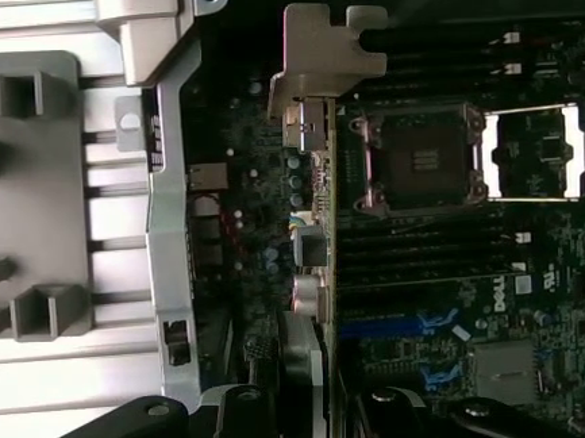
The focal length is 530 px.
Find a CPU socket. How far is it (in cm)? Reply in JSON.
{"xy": [422, 153], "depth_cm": 37.2}
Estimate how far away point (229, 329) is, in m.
0.35
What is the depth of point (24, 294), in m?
0.36
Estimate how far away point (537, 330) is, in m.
0.39
